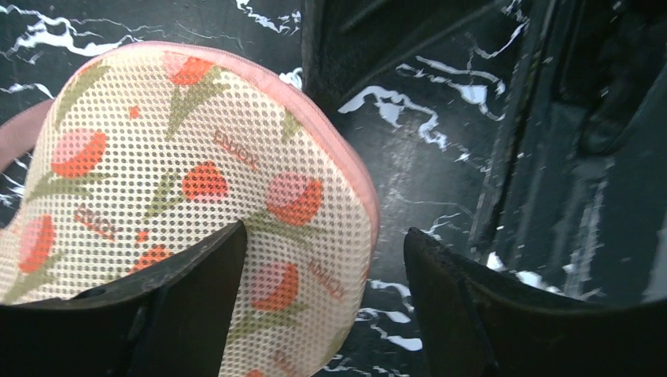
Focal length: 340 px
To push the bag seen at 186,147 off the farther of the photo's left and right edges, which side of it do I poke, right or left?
Left
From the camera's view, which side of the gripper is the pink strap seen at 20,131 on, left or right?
Left
